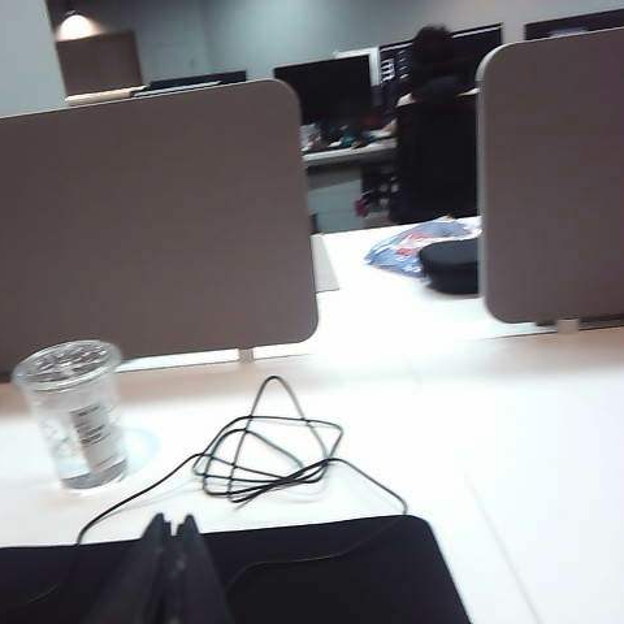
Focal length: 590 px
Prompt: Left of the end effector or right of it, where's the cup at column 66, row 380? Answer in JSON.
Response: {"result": "left"}

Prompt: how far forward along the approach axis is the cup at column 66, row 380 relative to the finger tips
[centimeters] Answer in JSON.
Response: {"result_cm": 33.4}

